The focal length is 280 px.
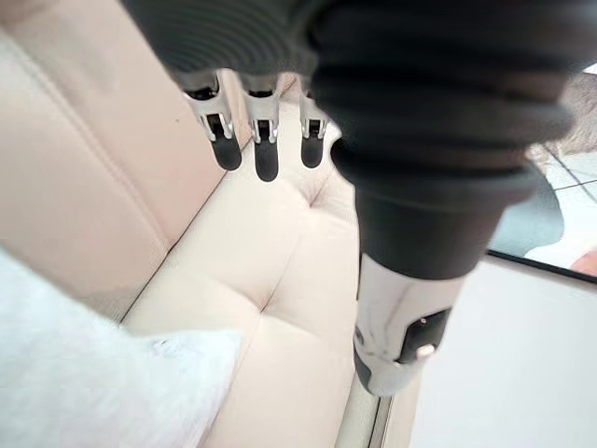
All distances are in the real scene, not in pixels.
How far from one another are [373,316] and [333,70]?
73 mm

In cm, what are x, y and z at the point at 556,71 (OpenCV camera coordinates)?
(4.1, -2.6, 4.6)

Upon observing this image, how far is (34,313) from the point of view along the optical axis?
0.512 ft

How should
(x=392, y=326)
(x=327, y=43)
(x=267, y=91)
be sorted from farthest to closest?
(x=267, y=91) > (x=392, y=326) > (x=327, y=43)

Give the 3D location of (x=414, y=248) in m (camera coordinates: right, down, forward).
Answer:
(0.025, 0.004, 0.066)

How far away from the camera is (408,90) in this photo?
4.9 cm

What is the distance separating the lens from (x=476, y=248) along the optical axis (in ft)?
0.22

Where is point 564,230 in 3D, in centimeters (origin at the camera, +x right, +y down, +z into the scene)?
(71.0, -0.4, 76.7)

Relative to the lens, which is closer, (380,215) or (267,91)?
(380,215)

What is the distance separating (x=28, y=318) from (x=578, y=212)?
112.8 cm

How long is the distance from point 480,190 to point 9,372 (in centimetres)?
21.9

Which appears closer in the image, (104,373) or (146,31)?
(146,31)

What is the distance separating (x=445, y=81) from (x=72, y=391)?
22.4 centimetres

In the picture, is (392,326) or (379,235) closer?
(379,235)

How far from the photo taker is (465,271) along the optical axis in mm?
71

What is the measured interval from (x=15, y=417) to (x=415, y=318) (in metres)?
0.20

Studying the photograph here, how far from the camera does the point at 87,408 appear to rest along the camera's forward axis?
16.4cm

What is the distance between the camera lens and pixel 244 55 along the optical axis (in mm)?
66

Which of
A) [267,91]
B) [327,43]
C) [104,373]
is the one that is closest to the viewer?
[327,43]

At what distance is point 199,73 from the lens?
8.6 cm

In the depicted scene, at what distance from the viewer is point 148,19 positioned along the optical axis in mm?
62

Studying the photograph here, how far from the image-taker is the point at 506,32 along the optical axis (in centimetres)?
4.1

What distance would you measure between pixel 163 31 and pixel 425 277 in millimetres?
84
